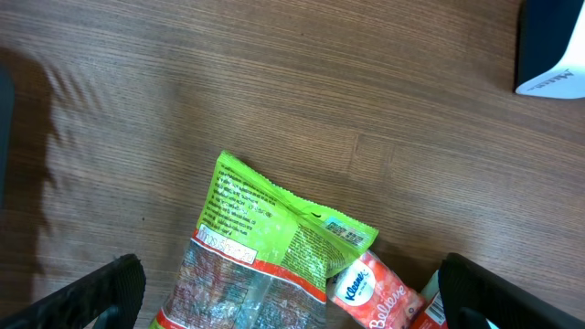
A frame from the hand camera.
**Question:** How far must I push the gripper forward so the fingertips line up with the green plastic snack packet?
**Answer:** Something like 4.1 inches.

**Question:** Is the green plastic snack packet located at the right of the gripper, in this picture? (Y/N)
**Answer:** N

